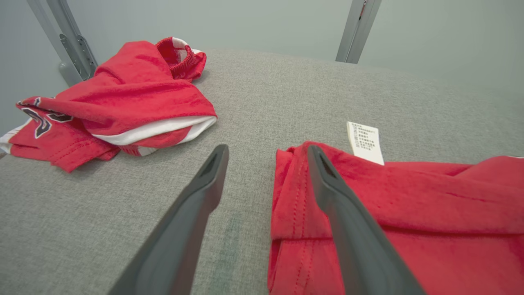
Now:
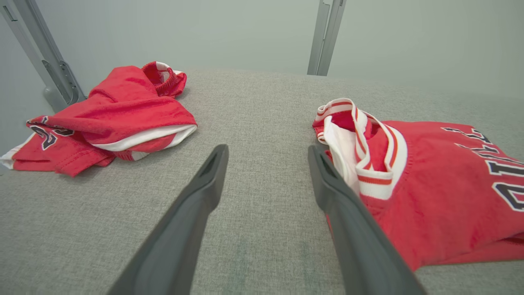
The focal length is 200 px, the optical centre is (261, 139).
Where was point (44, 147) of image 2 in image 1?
[37, 135]
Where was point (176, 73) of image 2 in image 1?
[194, 52]
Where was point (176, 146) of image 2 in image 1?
[191, 141]
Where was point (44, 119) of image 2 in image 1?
[36, 101]
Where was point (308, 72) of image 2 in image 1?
[337, 58]
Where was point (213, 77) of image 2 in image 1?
[235, 59]
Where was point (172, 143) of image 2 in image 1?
[186, 138]
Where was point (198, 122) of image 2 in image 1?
[218, 112]
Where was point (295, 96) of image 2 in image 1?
[332, 87]
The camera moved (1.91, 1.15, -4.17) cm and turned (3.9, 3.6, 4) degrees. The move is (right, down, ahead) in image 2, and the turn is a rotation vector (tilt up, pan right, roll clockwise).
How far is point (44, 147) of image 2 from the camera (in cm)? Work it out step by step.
Match in image 1: (37, 135)
Lens distortion: too large to triangulate
Depth by eye ≈ 17.9 cm
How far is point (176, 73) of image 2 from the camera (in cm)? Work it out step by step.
Match in image 1: (194, 52)
Lens distortion: small
Without the rotation = (194, 52) rotated by (-3.9, -3.6, -4) degrees = (176, 71)
Shift in y = 71 - 73 = -2 px, too small to triangulate
Depth by eye ≈ 31.1 cm
